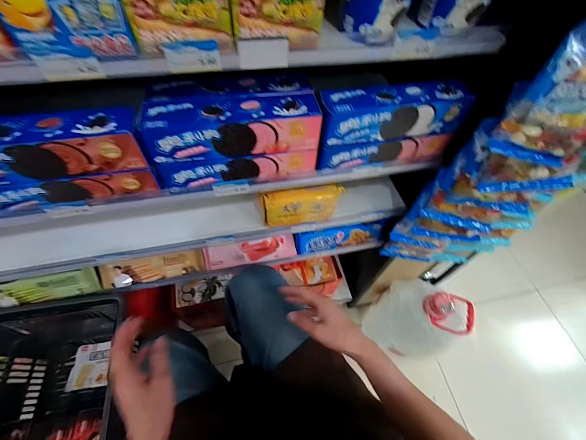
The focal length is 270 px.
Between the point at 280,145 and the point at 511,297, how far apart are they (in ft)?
5.033

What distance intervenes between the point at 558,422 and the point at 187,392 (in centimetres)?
174.4

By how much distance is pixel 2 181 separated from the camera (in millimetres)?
312

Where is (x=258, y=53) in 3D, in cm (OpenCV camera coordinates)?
(-3.5, -17.2, 28.2)

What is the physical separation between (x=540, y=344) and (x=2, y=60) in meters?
1.871

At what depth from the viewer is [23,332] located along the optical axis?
622 mm

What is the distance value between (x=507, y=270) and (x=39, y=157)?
1.695 meters

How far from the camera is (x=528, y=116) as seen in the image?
308 mm

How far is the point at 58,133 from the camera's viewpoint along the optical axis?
0.289 meters

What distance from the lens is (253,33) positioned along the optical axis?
266 millimetres

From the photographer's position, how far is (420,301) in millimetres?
809

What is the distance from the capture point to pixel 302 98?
346 mm

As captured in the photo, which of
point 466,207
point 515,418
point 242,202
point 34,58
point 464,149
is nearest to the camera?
point 34,58

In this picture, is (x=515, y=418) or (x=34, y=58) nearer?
(x=34, y=58)

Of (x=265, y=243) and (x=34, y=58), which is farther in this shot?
(x=265, y=243)

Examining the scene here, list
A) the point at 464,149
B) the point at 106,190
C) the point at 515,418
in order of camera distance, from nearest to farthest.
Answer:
the point at 106,190 → the point at 464,149 → the point at 515,418

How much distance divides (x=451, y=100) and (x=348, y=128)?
5.74 inches

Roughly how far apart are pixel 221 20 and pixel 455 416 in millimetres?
1356

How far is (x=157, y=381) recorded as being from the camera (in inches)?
13.72

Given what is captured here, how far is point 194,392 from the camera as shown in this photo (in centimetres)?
53.6

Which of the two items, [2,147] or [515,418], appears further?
[515,418]

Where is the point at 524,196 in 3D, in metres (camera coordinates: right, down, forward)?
(0.345, -0.035, 0.409)

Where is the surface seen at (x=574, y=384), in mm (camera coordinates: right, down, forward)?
(1206, 705, 1174)
